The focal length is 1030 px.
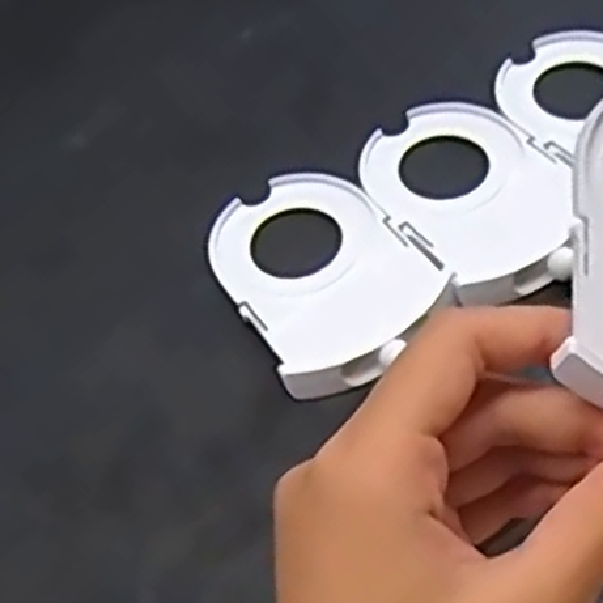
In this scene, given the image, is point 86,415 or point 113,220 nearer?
point 86,415

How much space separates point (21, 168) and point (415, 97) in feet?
0.45

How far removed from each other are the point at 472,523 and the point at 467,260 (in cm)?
8.5

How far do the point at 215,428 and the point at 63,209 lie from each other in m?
0.10

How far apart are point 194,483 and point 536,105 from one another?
16.9cm

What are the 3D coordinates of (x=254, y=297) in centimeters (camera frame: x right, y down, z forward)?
(-1.4, -0.1, 31.0)

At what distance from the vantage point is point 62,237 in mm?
334

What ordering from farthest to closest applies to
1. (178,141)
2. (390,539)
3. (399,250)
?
1. (178,141)
2. (399,250)
3. (390,539)

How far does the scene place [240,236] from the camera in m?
0.33

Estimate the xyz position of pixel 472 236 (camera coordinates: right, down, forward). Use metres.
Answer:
(0.052, -0.020, 0.310)

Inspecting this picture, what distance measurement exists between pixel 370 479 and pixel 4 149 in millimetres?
214

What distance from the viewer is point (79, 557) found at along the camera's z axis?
0.27 m

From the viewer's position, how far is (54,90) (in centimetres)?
37.6

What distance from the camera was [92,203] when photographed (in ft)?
1.12

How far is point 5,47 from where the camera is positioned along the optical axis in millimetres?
391

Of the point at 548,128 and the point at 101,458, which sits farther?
the point at 548,128

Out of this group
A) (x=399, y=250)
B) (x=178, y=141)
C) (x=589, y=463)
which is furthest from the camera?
(x=178, y=141)

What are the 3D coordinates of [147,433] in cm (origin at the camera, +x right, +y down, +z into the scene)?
(-4.3, 3.7, 29.0)

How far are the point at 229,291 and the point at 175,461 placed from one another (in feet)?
0.19

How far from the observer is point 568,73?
1.147 feet

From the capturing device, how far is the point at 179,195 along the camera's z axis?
1.110 feet

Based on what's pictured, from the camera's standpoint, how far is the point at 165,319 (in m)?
0.31

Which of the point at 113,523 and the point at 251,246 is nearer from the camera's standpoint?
the point at 113,523
